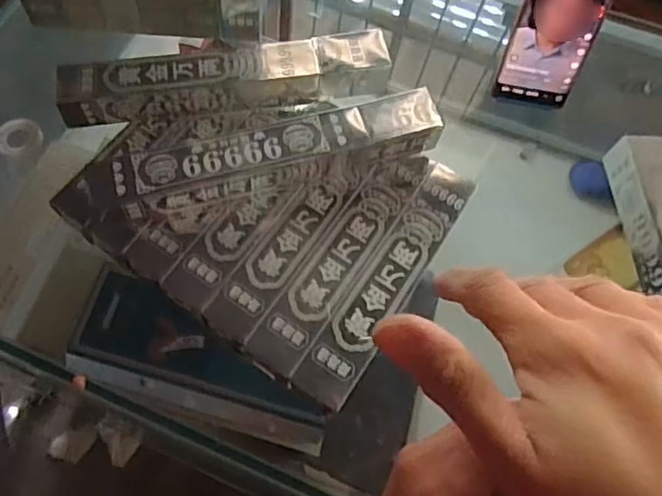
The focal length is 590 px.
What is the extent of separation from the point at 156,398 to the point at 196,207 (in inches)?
8.54

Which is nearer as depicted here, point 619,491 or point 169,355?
point 619,491

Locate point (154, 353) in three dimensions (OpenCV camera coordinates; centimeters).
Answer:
(-17.7, 10.3, 59.0)

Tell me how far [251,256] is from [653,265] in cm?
34.1

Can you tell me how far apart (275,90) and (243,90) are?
0.030 metres

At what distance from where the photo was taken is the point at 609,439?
0.179m

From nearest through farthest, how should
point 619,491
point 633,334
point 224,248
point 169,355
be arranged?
point 619,491 → point 633,334 → point 224,248 → point 169,355

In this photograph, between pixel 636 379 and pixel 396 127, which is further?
pixel 396 127

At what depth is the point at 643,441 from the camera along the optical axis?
178 millimetres

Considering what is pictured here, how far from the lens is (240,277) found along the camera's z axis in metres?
0.469

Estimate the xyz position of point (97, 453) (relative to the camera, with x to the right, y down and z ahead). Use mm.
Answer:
(-458, 395, 1164)

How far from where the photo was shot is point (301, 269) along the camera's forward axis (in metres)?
0.478

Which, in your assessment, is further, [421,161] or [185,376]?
[185,376]

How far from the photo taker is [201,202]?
0.481m

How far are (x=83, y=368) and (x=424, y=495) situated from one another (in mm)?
431

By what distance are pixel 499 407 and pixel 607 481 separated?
3.3 cm

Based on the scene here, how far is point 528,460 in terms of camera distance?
0.605ft

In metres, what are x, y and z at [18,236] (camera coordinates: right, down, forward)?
(-0.389, -0.015, 0.708)

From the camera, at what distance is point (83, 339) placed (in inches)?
23.38

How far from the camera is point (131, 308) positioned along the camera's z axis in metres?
0.597

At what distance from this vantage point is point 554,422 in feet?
0.607

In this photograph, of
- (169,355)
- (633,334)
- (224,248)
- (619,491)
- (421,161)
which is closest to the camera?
(619,491)

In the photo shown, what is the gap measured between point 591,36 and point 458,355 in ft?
1.511
